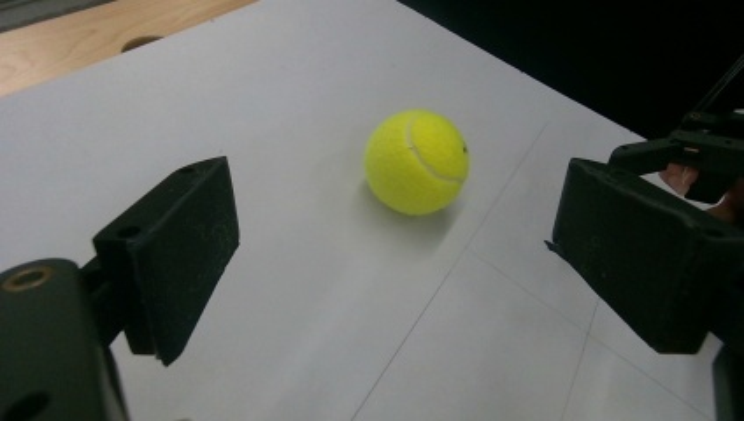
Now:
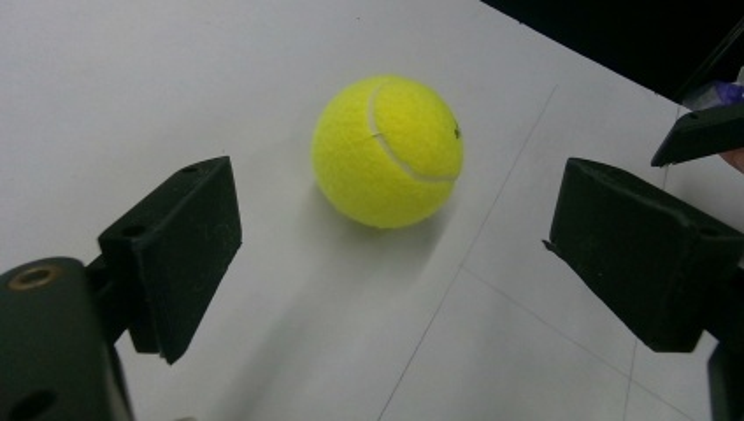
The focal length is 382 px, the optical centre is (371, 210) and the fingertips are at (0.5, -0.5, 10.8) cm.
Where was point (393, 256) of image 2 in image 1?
[416, 236]
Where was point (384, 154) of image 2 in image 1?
[415, 160]
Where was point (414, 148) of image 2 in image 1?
[436, 157]
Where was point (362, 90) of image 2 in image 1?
[402, 118]
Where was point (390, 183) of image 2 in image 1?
[418, 179]
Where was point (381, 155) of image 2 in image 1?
[414, 160]
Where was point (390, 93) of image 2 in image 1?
[421, 121]
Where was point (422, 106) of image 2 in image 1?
[441, 130]
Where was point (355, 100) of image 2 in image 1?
[397, 125]
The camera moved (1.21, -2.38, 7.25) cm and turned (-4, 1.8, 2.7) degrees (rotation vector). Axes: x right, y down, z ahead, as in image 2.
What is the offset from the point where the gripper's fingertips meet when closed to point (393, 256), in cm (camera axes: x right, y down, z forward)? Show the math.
In image 1: (416, 236)
Lens distortion: small
With the camera's turn undone = (416, 236) rotated by (4, -1.8, -2.7) degrees = (404, 207)
Shift in y = 207 - 256 = -49 px
Pixels from centre = 207 - 210 = -3 px
Depth = (focal length * move down - pixels from centre * move ahead) / shift = (382 * (-2.38) - (-3) * 7.25) / (-49) = (-909.16 - (-21.75)) / (-49) = -887.41 / (-49) = 18.1 cm
Right of the camera = (x - centre x) * depth / focal length = (393 - 371) * 18.1 / 382 = 1.0 cm
Down from the camera = (y - centre y) * depth / focal length = (256 - 210) * 18.1 / 382 = 2.2 cm
From the fingertips = (right, down, depth) - fingertips = (1.0, 2.2, 18.1) - (0.5, -0.5, 10.8) = (0.5, 2.7, 7.3) cm
Between the fingers? no
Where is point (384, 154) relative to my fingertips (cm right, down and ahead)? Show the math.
In image 1: (415, 160)
Lens distortion: small
With the camera's turn undone = (415, 160) rotated by (4, -1.8, -2.7) degrees = (400, 131)
Shift in y = 131 - 154 = -23 px
Pixels from centre = 131 - 210 = -79 px
Depth = (focal length * move down - pixels from centre * move ahead) / shift = (382 * (-2.38) - (-79) * 7.25) / (-23) = (-909.16 - (-572.75)) / (-23) = -336.41 / (-23) = 14.6 cm
Right of the camera = (x - centre x) * depth / focal length = (384 - 371) * 14.6 / 382 = 0.5 cm
Down from the camera = (y - centre y) * depth / focal length = (154 - 210) * 14.6 / 382 = -2.1 cm
From the fingertips = (right, down, depth) - fingertips = (0.5, -2.1, 14.6) - (0.5, -0.5, 10.8) = (0.0, -1.6, 3.8) cm
Between the fingers? no
